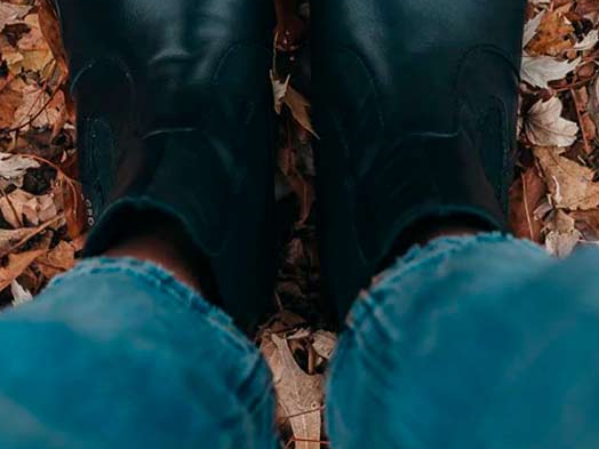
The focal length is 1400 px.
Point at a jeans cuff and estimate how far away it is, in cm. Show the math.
Pixel: (158, 288)
Endpoints: (80, 261), (256, 350)
Size in pixels = sqrt((256 - 80)**2 + (350 - 261)**2) = 197 px
Actual size ~ 7.3 cm
Distance = focal length * actual size / size in pixels = 1400 * 7.3 / 197 = 51.9 cm
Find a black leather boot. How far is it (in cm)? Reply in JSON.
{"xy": [173, 3], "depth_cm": 64.9}
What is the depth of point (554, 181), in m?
0.68
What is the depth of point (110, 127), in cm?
62.7
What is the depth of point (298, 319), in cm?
67.8
